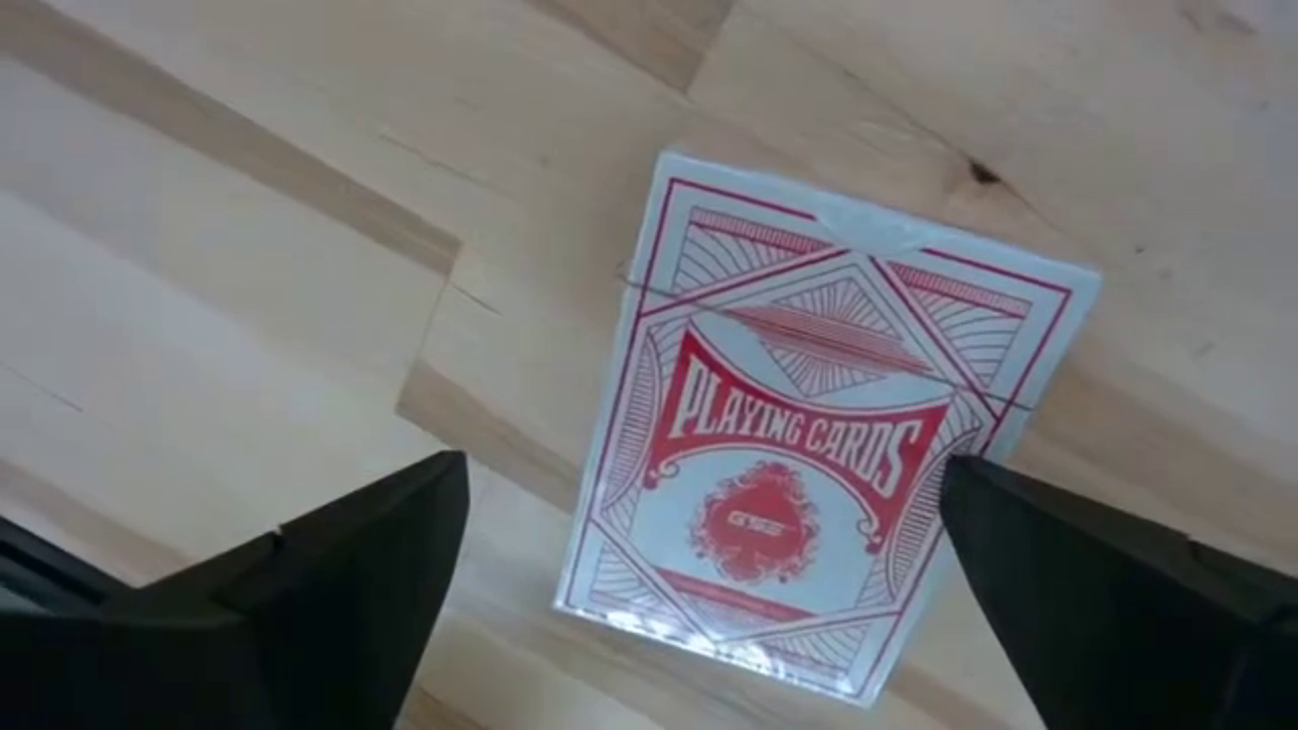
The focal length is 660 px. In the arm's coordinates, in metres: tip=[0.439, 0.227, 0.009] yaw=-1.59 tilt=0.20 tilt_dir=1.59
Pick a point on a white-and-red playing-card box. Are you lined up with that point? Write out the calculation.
White-and-red playing-card box: at (798, 430)
Spot straight below the gripper: (714, 466)
Error right in the picture ≈ 0.013 m
Error up in the picture ≈ 0.008 m
Picture right, in the arm's axes = (cos(yaw), sin(yaw)) = (cos(-1.59), sin(-1.59)) = (-0.019, -1.000)
Picture up, in the arm's axes = (-sin(yaw), cos(yaw)) = (1.000, -0.019)
Move = error right * picture right + error up * picture up = 0.013 * (-0.019, -1.000) + 0.008 * (1.000, -0.019) = (0.008, -0.013) m
Target = tip + move = (0.439, 0.227) + (0.008, -0.013) = (0.447, 0.214) m
Distance to move = sqrt(0.008^2 + (-0.013)^2) = 0.015 m
Lined up (within 0.02 m)? 0.015 < 0.02, so yes
